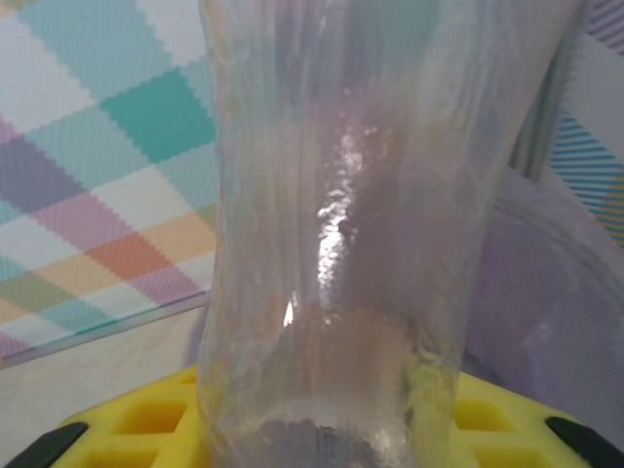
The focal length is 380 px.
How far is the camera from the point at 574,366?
0.217m

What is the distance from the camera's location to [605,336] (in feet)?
0.633

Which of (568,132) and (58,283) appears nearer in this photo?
(568,132)

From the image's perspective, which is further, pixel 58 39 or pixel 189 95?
pixel 189 95

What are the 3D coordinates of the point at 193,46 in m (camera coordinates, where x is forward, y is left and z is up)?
(0.338, 0.101, 0.168)

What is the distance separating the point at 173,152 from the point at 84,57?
12.2 centimetres

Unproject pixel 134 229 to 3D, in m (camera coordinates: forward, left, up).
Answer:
(0.508, 0.231, 0.008)

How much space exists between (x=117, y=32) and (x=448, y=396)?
369 mm

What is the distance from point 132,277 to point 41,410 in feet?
0.860

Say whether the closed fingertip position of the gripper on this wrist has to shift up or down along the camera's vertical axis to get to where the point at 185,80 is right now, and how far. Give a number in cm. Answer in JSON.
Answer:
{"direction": "up", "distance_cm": 18.2}

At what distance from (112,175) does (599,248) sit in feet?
1.467

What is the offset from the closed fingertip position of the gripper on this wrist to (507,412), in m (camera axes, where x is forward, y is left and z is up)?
(-0.029, -0.032, 0.005)

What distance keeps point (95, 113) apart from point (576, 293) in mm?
418

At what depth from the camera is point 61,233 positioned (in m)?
0.491

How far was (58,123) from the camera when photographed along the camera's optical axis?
0.372m

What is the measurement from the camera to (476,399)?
0.068m

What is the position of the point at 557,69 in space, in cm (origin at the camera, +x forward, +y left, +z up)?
(38.4, -25.3, 16.8)

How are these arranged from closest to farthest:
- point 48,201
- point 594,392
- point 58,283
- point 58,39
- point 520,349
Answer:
point 594,392 → point 520,349 → point 58,39 → point 48,201 → point 58,283

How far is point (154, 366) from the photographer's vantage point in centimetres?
58.5

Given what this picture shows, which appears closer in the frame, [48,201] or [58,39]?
[58,39]

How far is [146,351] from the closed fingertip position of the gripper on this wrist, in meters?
0.591

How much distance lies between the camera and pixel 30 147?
38.8 centimetres

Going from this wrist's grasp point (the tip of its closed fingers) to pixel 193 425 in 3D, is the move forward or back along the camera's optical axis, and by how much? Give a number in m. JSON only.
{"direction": "back", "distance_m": 0.030}

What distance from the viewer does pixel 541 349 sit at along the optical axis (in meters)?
0.237

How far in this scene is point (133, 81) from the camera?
0.352 metres

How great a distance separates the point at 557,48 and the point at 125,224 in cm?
52.5

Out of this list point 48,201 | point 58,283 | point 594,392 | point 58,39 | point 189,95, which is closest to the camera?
point 594,392
